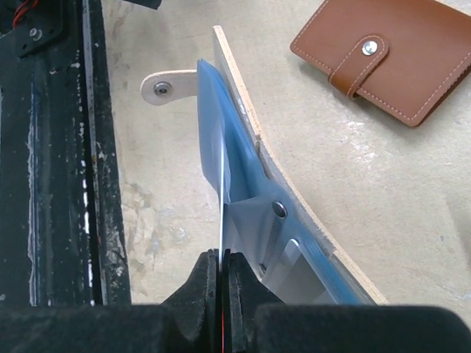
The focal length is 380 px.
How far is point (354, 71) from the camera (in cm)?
24.1
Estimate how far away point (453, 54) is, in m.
0.219
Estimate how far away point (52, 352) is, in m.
0.031
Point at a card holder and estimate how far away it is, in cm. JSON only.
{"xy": [395, 46], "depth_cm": 23.5}
